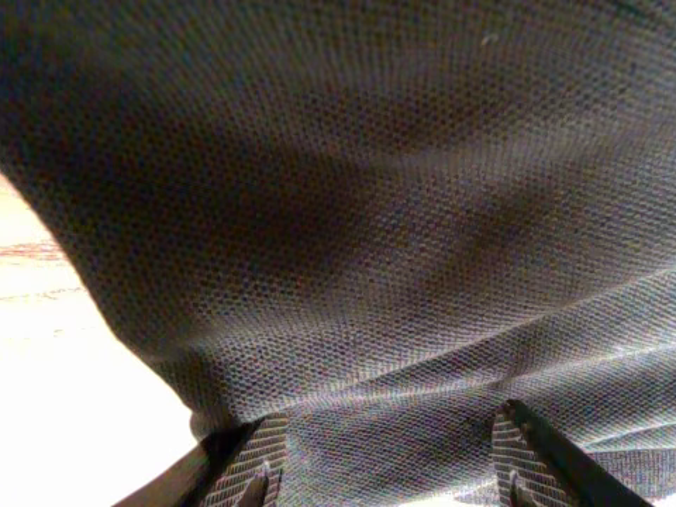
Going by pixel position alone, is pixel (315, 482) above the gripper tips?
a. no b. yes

a.

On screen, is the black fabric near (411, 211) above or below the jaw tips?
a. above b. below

a.

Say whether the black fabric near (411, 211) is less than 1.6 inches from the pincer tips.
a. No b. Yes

a.

